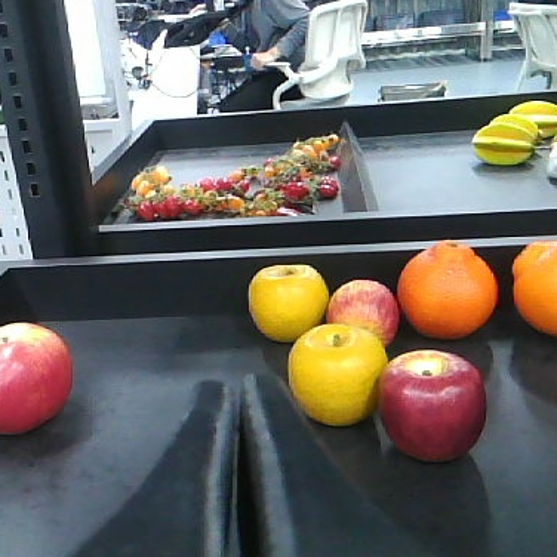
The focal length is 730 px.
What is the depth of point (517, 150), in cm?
125.1
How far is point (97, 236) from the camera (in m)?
0.92
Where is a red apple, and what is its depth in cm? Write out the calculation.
Position in the image: (363, 304)
Edge pixels: (333, 294), (398, 320)
Span in the image = √((398 − 333)² + (320 − 294)²) = 70 px
Physical span ≈ 6.6 cm
Depth = focal length × physical span / span in the image = 730 × 6.6 / 70 = 68.8 cm
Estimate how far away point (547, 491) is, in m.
0.52
